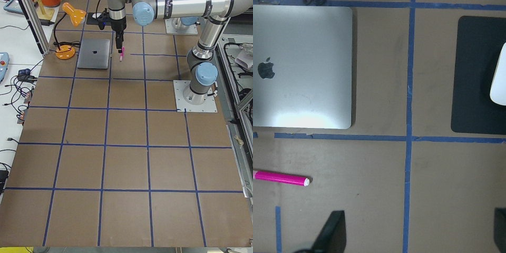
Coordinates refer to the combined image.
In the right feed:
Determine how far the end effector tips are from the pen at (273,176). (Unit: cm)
approx. 38.5 centimetres
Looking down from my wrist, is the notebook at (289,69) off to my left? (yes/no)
yes
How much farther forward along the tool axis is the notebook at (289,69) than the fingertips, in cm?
approx. 29.3 centimetres
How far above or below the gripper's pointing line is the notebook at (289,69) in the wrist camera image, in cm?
12.8 centimetres up
